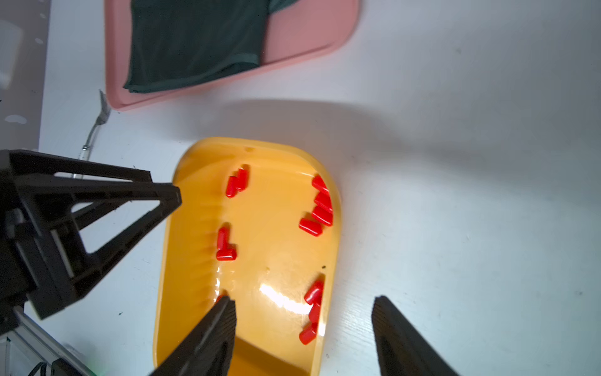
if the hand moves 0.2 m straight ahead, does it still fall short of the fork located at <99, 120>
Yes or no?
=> Yes.
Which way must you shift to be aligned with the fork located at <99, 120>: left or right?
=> Left.
